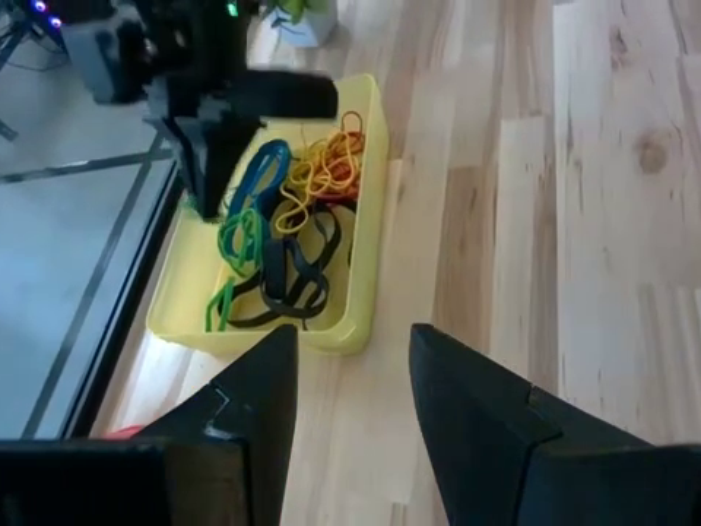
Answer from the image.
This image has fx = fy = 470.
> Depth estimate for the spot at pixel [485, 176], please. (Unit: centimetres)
It's roughly 41.8cm from the lens.
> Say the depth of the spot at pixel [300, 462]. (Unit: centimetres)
Roughly 35.9cm.
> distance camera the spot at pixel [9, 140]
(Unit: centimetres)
303.5cm.
